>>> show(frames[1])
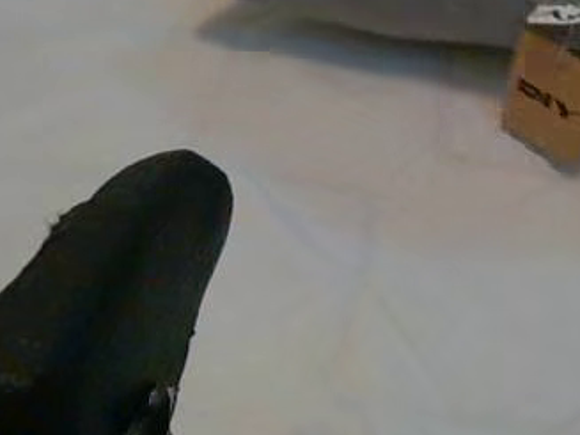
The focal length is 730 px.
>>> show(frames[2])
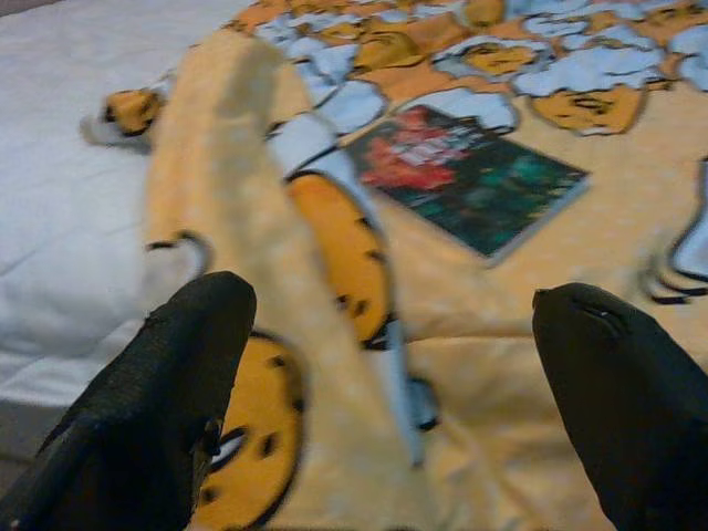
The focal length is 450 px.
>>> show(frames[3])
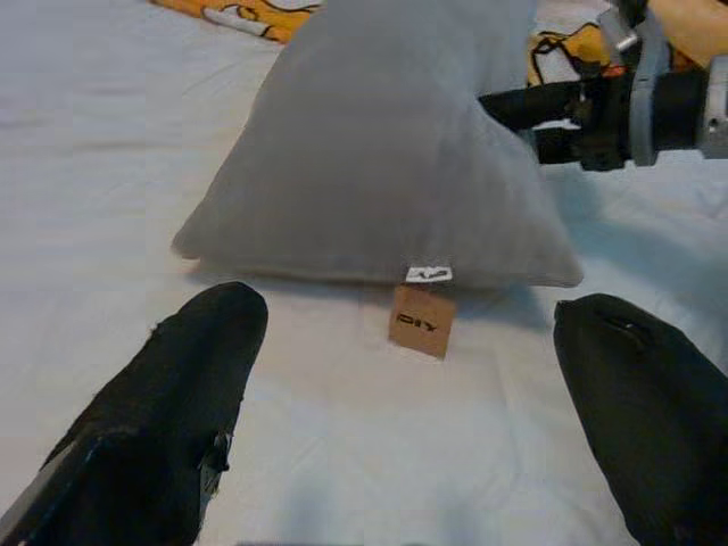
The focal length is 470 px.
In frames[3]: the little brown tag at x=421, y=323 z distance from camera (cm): 32.1
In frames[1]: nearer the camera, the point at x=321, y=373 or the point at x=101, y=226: point at x=101, y=226
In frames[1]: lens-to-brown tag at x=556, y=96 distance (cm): 27.4
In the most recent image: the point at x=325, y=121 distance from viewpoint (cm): 29.4
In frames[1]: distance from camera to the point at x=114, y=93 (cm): 35.5
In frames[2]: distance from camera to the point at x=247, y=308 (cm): 10.3
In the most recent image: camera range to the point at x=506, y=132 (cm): 28.9
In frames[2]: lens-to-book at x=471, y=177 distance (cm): 40.6
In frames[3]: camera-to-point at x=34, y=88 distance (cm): 56.7
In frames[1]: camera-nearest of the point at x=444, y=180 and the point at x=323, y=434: point at x=323, y=434
